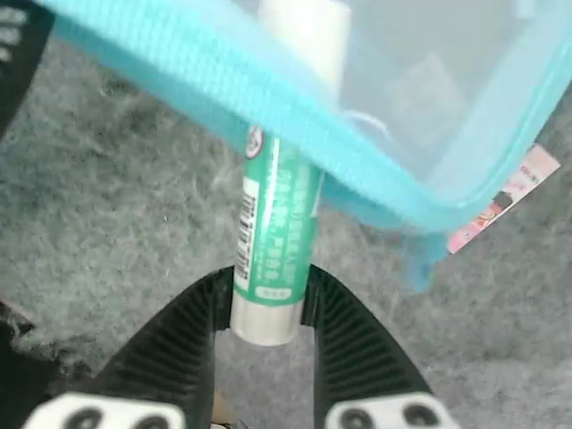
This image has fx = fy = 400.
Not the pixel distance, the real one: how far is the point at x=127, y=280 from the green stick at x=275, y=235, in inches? 6.1 in
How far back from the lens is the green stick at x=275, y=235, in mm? 103 mm
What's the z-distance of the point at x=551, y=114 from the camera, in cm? 17.9 cm
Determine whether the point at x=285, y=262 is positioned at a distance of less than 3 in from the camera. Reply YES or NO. NO
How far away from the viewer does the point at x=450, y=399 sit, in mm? 266 mm
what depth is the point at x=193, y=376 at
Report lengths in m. 0.086 m
